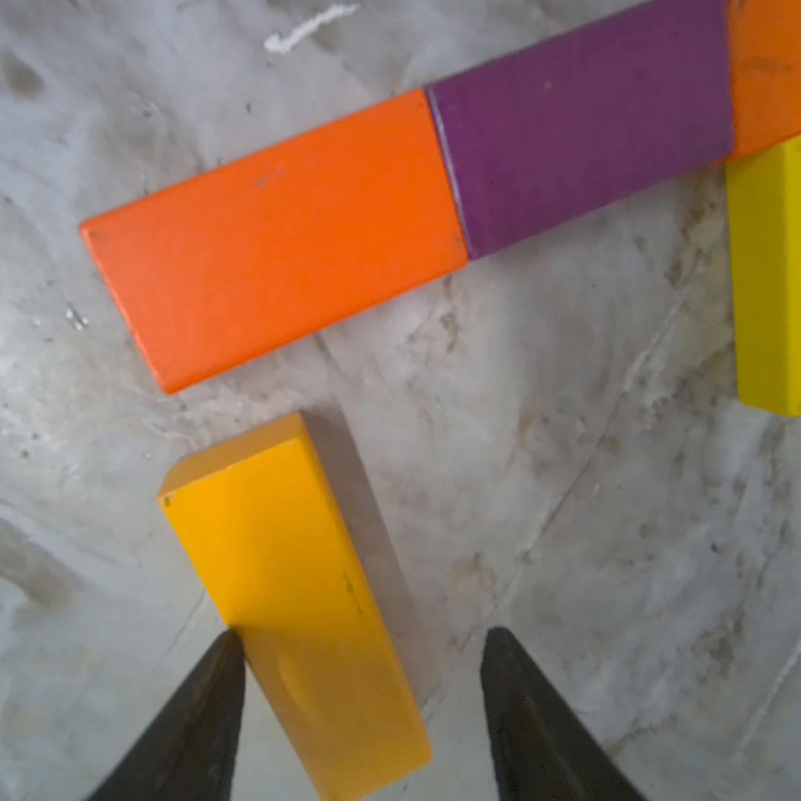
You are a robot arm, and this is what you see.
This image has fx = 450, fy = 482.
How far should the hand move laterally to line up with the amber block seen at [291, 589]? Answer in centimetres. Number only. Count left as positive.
1.6

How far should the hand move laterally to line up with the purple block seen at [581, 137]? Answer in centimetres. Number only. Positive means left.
-3.9

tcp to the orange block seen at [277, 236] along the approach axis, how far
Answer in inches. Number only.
0.7

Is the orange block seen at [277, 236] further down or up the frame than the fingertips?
up

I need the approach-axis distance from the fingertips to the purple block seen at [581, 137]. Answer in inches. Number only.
1.2

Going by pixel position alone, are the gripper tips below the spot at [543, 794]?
no

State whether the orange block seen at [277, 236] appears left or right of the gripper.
left

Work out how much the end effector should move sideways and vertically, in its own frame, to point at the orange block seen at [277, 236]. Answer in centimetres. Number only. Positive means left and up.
(1.6, 7.7)

